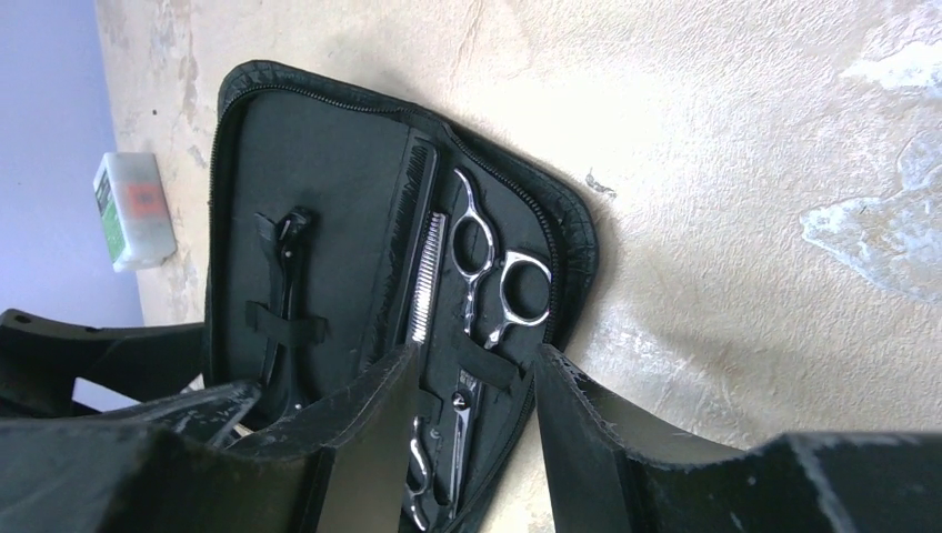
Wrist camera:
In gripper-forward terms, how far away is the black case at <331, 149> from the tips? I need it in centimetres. 11.6
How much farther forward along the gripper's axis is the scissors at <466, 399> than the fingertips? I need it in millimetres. 22
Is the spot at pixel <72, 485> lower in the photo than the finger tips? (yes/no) Yes
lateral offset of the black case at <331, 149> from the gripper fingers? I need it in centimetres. left by 6.8
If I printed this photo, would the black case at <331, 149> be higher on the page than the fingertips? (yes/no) Yes
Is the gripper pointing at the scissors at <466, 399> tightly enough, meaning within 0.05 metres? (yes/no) No
